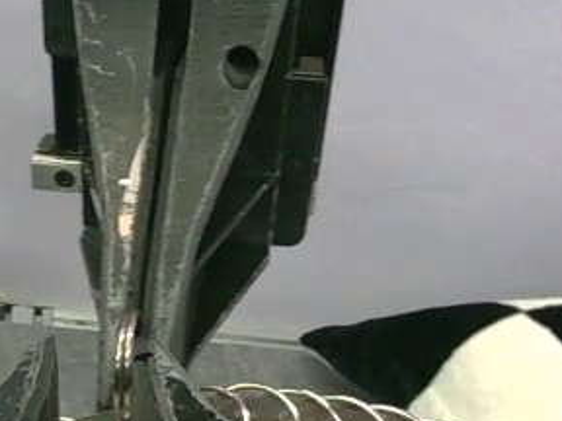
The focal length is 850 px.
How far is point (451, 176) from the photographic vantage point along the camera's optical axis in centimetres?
85.5

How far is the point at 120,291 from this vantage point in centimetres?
16.8

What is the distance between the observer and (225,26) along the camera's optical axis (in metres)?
0.179

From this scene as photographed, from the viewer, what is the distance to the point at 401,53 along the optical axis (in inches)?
30.37

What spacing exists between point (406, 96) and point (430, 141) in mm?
55

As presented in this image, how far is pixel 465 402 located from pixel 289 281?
26.2 cm

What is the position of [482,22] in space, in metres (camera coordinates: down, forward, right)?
(-0.158, 0.772, 0.164)

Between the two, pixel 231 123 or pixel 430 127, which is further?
pixel 430 127

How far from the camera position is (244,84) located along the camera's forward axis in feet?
0.598

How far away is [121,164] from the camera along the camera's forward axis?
0.174 metres

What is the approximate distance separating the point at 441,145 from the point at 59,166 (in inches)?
25.16

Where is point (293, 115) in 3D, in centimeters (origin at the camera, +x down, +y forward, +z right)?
(-2.3, 21.4, 0.2)

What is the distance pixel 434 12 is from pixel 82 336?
16.38 inches

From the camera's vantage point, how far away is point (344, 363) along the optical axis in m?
0.759

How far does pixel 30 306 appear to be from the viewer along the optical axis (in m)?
0.793

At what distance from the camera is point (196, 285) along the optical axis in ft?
0.657

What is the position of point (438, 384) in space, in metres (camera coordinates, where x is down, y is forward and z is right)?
(0.138, 0.695, 0.119)

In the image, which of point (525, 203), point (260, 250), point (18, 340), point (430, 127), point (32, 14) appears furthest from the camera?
point (525, 203)

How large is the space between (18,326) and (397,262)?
390 millimetres

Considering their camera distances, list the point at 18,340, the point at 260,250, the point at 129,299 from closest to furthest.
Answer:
the point at 129,299 < the point at 260,250 < the point at 18,340

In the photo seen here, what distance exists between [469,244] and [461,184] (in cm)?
7.7

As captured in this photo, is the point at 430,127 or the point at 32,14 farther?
the point at 430,127
